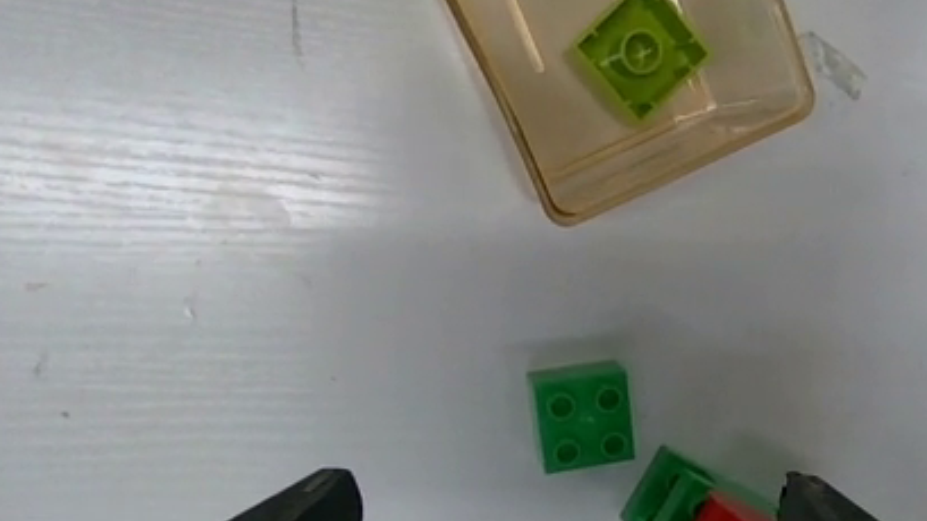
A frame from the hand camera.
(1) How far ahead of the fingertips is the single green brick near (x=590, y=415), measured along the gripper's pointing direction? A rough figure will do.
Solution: 10 centimeters
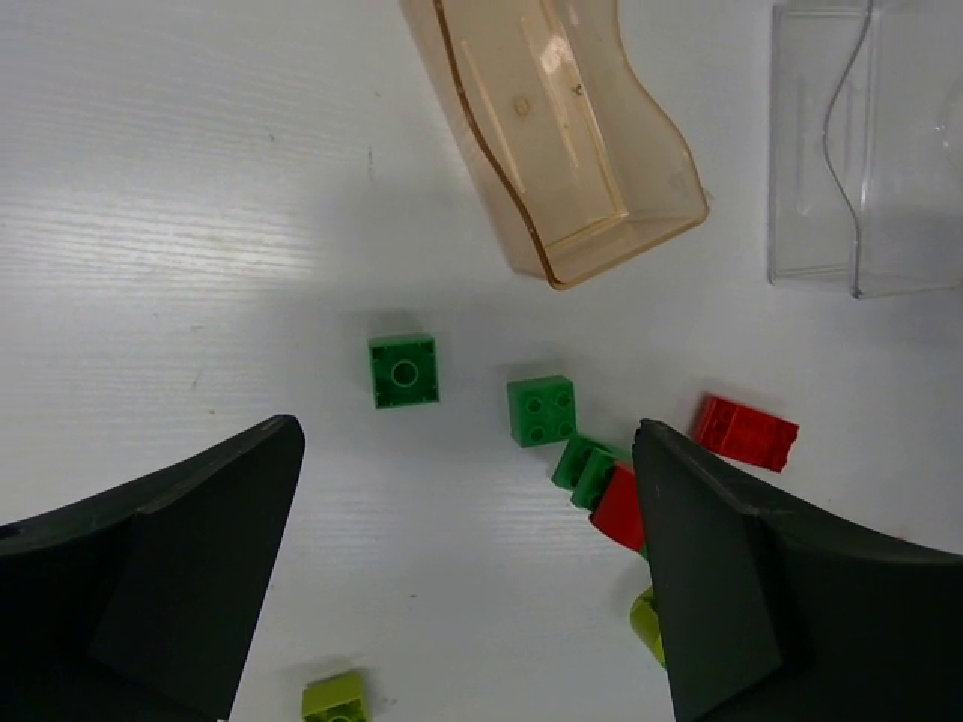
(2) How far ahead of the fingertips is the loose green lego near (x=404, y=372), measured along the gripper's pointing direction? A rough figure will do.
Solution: 10 centimeters
